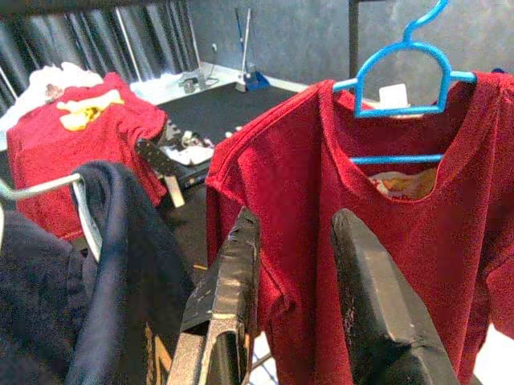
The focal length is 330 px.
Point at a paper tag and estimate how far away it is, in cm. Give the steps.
Position in the image: (393, 95)
Opposite edges: (380, 97), (406, 95)
Apparent size = √((406 - 380)² + (97 - 95)²) = 26 px
Actual size ≈ 2.5 cm
Distance from the camera = focal length · actual size / apparent size = 330 · 2.5 / 26 = 31.7 cm
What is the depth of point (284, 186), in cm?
33.6
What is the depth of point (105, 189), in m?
0.253
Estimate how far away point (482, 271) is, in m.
0.393
